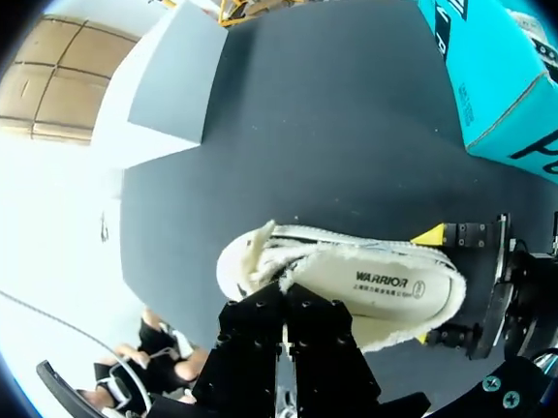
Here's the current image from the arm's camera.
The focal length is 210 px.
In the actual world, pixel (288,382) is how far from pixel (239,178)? 12.5 inches
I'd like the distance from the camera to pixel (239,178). Its depth is about 10.8 inches.
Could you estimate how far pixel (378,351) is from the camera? Somewhere near 7.1 inches.
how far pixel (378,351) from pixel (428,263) Estimated: 5.2 inches.
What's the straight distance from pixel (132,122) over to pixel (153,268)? They're about 12.9 inches apart.
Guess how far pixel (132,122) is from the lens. Roughly 7.7 inches.
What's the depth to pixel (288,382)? Close to 9.0 inches.
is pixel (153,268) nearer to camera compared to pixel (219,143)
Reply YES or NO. NO
